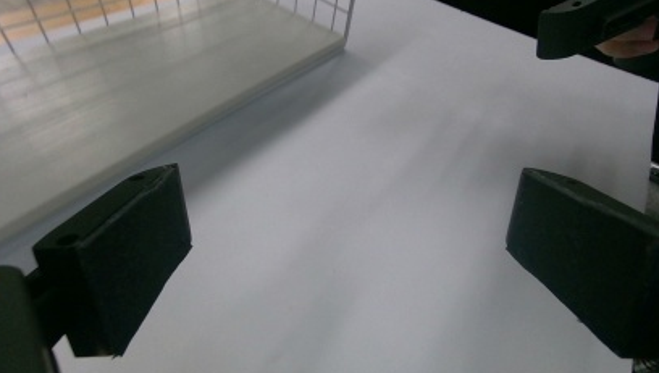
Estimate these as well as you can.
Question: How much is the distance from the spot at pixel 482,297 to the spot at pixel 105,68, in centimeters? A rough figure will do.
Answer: About 32 centimeters.

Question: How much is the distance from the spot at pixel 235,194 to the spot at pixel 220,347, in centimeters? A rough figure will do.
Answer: About 10 centimeters.

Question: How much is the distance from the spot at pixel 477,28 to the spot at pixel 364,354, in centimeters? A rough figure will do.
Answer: About 45 centimeters.

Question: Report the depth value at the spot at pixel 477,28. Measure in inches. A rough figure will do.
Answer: Looks like 18 inches.

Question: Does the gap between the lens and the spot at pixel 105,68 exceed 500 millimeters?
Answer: no

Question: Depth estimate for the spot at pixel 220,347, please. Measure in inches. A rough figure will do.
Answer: 7 inches or so.

